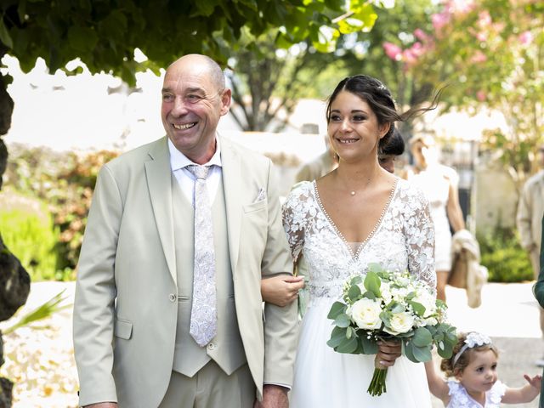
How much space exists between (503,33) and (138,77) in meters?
11.9

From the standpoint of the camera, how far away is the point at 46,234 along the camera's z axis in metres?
13.6

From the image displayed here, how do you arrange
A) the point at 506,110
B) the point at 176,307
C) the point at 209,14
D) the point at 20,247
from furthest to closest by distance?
the point at 506,110 > the point at 20,247 > the point at 209,14 > the point at 176,307

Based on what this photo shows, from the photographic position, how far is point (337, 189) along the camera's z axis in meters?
4.23

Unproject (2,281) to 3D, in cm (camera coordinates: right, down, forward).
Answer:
(-158, 46, 528)

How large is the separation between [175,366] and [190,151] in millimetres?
872

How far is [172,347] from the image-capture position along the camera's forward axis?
3.48 metres

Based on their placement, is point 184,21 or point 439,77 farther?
point 439,77

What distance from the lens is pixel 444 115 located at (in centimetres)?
2583

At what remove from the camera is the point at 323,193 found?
13.9ft

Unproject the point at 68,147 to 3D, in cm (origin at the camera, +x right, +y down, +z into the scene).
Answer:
(-306, -85, 1347)

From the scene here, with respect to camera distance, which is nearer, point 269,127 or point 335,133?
point 335,133

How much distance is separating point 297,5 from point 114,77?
164 centimetres

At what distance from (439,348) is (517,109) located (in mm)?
15522

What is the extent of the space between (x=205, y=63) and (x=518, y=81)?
15.4 m

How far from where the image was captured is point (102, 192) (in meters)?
3.61

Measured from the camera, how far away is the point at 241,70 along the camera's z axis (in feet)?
78.6

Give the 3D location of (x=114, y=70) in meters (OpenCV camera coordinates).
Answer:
(-1.06, -0.90, 6.03)

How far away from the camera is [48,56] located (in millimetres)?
5340

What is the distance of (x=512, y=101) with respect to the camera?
18.1 metres

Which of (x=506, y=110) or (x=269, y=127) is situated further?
(x=269, y=127)

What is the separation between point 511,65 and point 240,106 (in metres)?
11.5

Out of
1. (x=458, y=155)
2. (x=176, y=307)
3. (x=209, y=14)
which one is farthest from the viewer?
(x=458, y=155)
